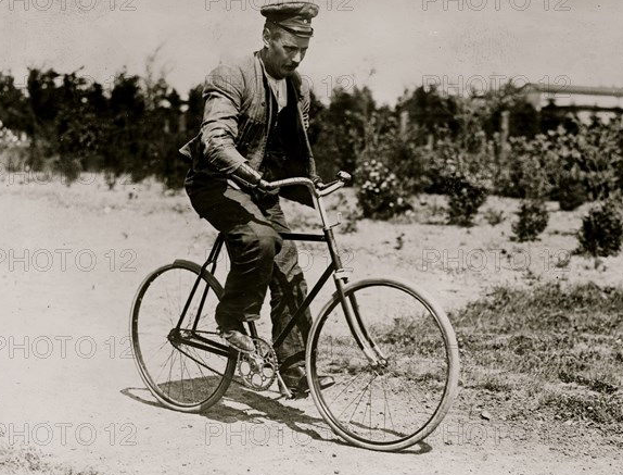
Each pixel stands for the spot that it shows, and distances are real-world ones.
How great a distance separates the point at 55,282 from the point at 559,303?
462 cm

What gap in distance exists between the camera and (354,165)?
16166 millimetres

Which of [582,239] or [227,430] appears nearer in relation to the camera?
[227,430]

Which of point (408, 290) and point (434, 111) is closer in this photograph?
point (408, 290)

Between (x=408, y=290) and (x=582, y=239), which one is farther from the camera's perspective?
(x=582, y=239)

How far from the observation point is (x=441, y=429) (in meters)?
4.36

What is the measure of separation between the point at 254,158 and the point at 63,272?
4625 mm

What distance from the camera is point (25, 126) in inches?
721

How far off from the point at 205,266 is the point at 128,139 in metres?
12.8

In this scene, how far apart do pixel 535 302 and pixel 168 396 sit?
12.1ft

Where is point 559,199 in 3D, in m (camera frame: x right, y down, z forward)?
(4.22, -0.65, 14.07)

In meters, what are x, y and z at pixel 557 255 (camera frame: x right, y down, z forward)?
(2.91, 0.22, 9.80)

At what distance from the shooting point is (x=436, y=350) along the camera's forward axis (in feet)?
18.8

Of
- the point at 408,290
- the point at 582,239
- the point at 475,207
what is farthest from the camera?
the point at 475,207

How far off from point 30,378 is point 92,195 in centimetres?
968

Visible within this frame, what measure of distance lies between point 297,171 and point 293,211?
8.35m

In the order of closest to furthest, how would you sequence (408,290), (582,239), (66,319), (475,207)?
(408,290), (66,319), (582,239), (475,207)

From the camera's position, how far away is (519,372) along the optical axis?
17.6 ft

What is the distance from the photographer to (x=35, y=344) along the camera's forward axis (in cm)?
579

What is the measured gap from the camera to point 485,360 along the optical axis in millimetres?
5578

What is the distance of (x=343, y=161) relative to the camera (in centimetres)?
1621

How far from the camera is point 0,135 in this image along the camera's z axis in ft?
58.1

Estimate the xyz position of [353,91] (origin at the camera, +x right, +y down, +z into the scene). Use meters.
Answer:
(0.89, -3.11, 17.68)
